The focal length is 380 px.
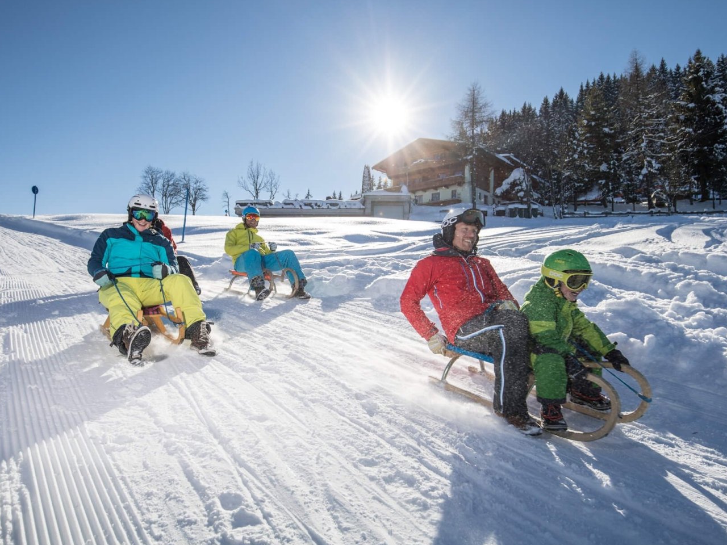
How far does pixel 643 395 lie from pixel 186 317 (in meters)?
3.90

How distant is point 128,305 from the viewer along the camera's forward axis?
3.61 meters

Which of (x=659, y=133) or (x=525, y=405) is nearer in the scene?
(x=525, y=405)

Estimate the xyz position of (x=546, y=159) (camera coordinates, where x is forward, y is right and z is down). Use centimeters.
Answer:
(4168, 2028, -1242)

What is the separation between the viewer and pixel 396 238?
1549cm

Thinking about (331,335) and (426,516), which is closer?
(426,516)

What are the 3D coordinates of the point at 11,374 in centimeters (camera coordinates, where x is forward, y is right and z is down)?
(314, -292, 85)

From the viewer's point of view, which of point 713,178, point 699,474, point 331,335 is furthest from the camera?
point 713,178

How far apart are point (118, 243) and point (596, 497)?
15.1 ft

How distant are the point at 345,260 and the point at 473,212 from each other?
20.3ft

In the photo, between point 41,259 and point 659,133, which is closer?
point 41,259

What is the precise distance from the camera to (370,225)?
22021 millimetres

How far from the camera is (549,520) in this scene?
1.73 metres

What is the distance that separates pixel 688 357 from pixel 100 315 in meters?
6.80

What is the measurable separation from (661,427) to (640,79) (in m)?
54.9

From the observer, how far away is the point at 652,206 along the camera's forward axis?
3323 cm

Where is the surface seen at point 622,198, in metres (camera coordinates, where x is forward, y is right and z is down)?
(37.86, 26.21, -7.39)

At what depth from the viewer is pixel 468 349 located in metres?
2.95

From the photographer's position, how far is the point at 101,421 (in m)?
2.43

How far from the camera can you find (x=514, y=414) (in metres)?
2.50

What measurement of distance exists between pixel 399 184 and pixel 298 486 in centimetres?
5144

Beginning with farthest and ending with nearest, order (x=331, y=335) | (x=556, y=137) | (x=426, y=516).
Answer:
(x=556, y=137) → (x=331, y=335) → (x=426, y=516)

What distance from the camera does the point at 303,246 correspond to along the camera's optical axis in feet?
43.0
